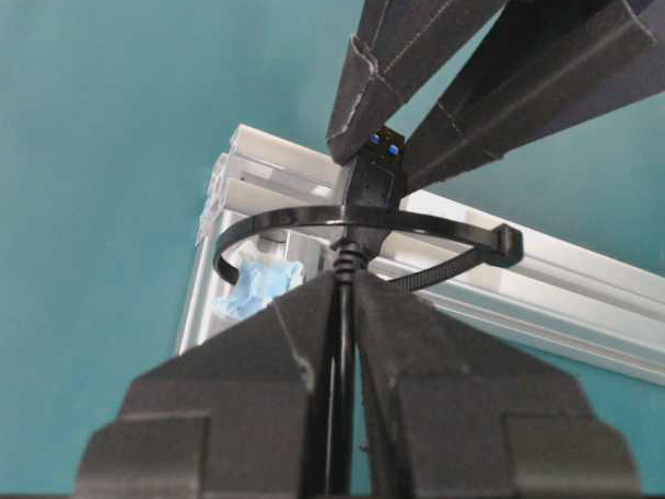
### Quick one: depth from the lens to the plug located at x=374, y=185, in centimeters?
Close to 15.5 cm.

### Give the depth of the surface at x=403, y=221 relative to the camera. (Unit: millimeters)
153 mm from the camera.

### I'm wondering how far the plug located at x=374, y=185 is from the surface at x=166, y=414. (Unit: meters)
Around 0.092 m.

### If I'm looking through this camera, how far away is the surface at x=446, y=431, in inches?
The surface at x=446, y=431 sits about 2.8 in away.

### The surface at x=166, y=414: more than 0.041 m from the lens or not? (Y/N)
Y

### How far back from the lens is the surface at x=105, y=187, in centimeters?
19.7 cm.

